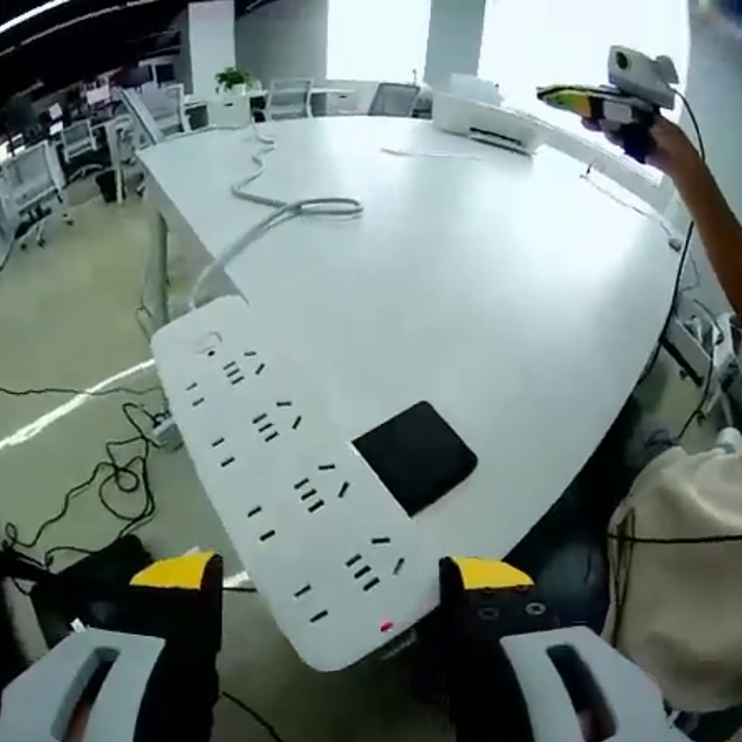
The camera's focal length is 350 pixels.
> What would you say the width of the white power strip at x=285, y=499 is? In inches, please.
~2.7 inches
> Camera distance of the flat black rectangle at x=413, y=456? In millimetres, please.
~175 millimetres
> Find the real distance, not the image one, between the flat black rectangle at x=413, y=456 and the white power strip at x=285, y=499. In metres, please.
~0.070 metres
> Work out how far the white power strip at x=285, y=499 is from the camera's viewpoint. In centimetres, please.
~14.9 centimetres
